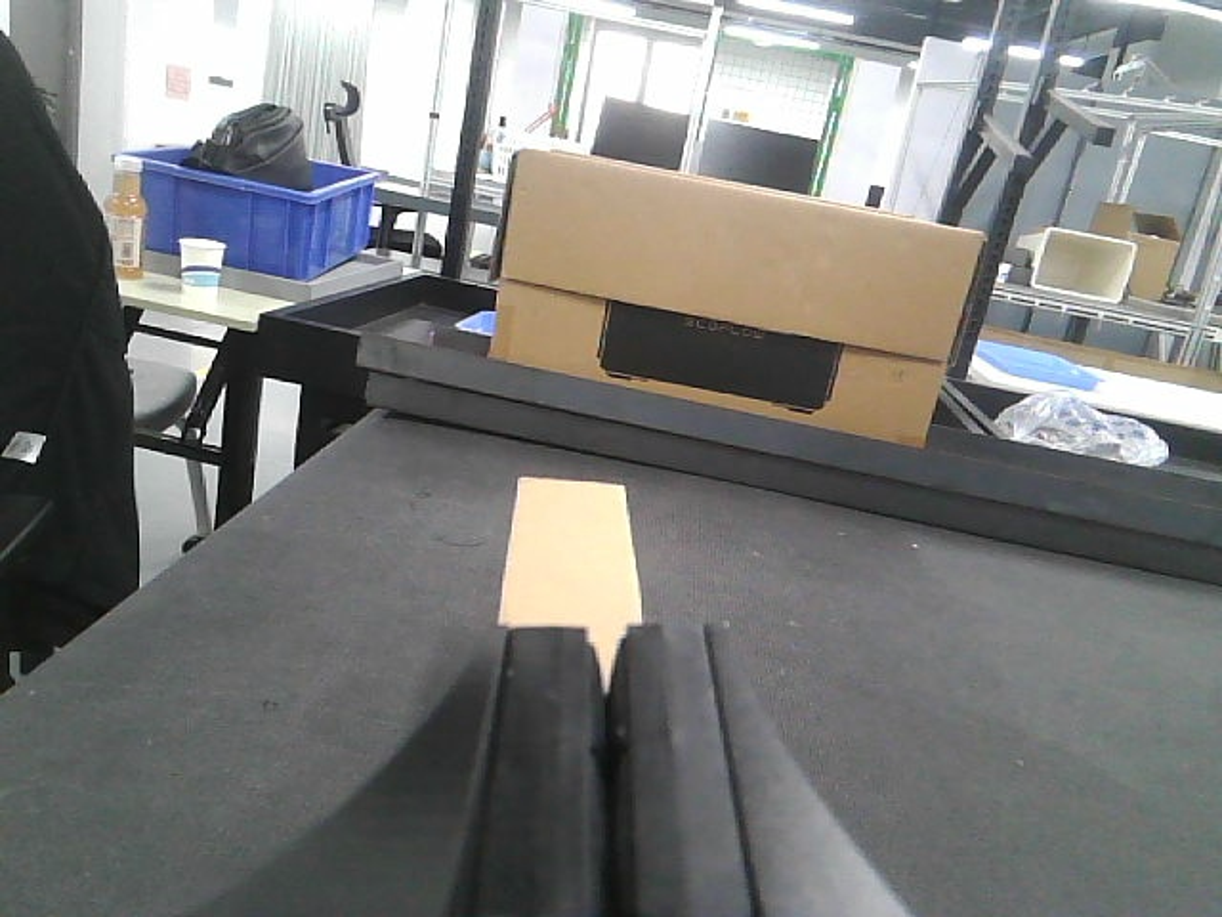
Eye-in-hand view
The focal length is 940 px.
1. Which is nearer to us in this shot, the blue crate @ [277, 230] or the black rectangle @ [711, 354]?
black rectangle
